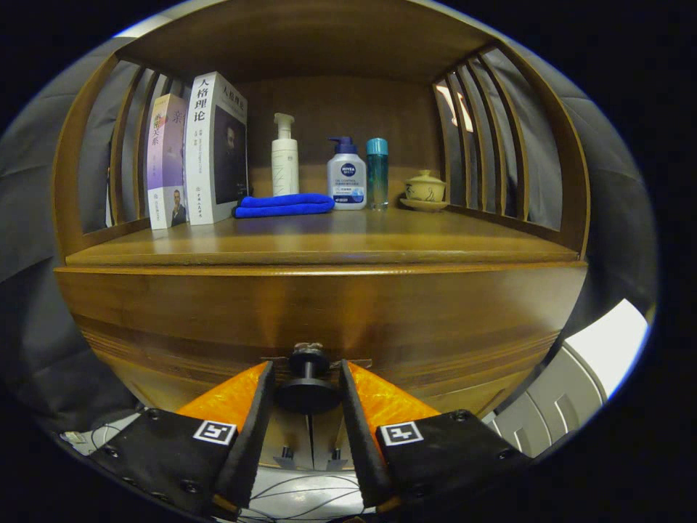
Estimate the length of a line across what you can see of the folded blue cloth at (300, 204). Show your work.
True size ≈ 13.2 cm
Edge pixels: (236, 208), (335, 202)
Apparent size = √((335 - 236)² + (208 - 202)²) = 99 px
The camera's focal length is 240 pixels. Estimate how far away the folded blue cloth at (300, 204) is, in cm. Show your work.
Distance = focal length × true size / apparent size = 240 × 13.2 / 99 = 32.0 cm
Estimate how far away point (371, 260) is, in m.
0.128
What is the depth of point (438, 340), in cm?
13.9
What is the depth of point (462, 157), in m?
0.316
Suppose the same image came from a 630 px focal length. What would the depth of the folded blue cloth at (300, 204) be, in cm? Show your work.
Distance = focal length × true size / apparent size = 630 × 13.2 / 99 = 84.0 cm
